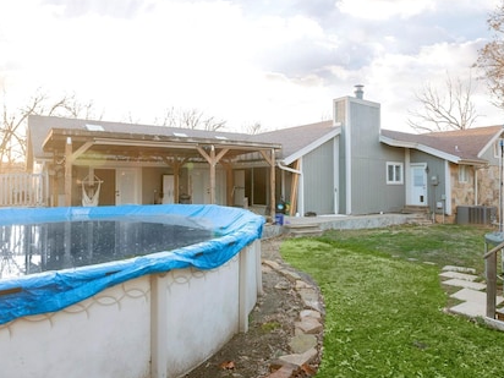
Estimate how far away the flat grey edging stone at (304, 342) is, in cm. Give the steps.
Endpoints: (288, 345), (317, 339)
Actual size ≈ 25.4 cm
Size in pixels = √((317 - 288)² + (345 - 339)²) = 30 px
Focal length ≈ 380 px
Distance from the camera = focal length × actual size / size in pixels = 380 × 25.4 / 30 = 321.7 cm
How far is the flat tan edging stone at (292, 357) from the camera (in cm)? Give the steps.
Endpoints: (272, 365), (318, 353)
Actual size ≈ 37.0 cm
Size in pixels = √((318 - 272)² + (365 - 353)²) = 48 px
Distance from the camera = focal length × actual size / size in pixels = 380 × 37.0 / 48 = 292.9 cm
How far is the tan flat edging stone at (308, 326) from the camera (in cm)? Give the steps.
Endpoints: (295, 324), (322, 327)
Actual size ≈ 26.3 cm
Size in pixels = √((322 - 295)² + (327 - 324)²) = 27 px
Distance from the camera = focal length × actual size / size in pixels = 380 × 26.3 / 27 = 370.1 cm
